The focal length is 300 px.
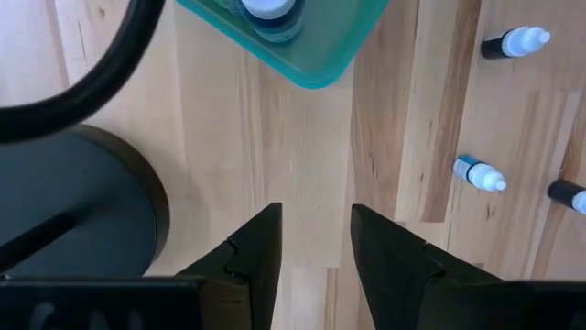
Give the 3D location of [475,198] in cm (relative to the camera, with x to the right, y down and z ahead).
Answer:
(15.4, 2.6, 25.1)

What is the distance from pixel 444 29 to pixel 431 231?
16.4 centimetres

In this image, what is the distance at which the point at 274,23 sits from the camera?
0.504ft

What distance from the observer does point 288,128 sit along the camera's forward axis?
23.9cm

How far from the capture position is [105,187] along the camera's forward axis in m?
0.227

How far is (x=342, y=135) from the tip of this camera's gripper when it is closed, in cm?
14.1

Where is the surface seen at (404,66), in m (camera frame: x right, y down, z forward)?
(0.083, -0.077, 0.225)

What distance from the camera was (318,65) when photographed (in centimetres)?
22.6

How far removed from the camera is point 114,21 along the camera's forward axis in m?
0.221

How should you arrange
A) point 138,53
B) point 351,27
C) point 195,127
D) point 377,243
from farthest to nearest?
point 195,127, point 351,27, point 138,53, point 377,243

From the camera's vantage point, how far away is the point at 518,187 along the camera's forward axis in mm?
248

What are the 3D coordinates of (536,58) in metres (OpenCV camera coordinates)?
(0.182, -0.083, 0.222)

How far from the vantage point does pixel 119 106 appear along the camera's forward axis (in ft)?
0.778

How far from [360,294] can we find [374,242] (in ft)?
0.724

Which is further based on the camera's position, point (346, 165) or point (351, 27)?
point (346, 165)

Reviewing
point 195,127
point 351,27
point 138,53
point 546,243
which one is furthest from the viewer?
point 546,243

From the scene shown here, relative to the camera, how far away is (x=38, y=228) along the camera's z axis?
21.4cm

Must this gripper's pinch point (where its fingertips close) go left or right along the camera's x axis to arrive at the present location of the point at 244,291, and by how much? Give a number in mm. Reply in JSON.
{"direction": "left", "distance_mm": 19}

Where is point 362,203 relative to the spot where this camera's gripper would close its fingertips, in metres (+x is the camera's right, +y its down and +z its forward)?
(0.047, 0.011, 0.145)

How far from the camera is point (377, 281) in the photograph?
8.3 centimetres

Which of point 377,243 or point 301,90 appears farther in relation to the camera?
point 301,90

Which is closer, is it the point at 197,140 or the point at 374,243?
the point at 374,243

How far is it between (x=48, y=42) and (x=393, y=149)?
0.926ft

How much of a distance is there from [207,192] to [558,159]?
29.3 cm

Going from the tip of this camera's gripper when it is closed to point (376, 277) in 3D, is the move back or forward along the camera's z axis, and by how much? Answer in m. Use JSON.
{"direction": "back", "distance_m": 0.026}

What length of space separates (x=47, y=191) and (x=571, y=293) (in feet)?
0.972

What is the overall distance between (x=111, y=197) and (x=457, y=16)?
11.60 inches
